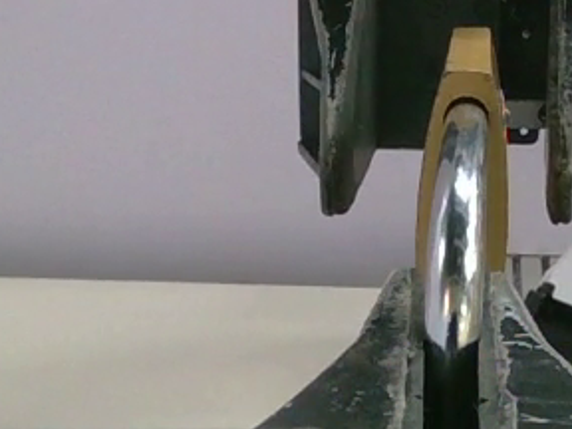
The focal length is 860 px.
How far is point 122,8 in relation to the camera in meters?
0.83

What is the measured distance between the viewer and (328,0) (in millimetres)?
221

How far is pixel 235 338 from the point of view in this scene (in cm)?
80.0

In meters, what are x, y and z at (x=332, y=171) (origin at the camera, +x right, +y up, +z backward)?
(0.011, 0.010, -0.197)

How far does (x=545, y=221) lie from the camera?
2.758 feet

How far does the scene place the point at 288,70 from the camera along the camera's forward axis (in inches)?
32.37

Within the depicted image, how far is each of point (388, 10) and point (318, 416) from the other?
0.19 meters

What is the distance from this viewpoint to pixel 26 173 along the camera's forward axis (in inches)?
36.66

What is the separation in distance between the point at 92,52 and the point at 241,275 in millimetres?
267

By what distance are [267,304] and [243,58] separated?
0.771ft

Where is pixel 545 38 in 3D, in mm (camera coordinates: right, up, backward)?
(80, 55, -253)

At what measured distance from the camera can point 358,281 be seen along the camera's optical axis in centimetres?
91.0

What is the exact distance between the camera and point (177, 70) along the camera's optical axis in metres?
0.84

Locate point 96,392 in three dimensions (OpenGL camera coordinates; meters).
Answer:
(-0.150, -0.145, -0.755)

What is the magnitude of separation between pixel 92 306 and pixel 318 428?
813mm

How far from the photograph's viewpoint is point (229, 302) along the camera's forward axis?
0.86 metres

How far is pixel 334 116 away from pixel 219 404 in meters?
0.56
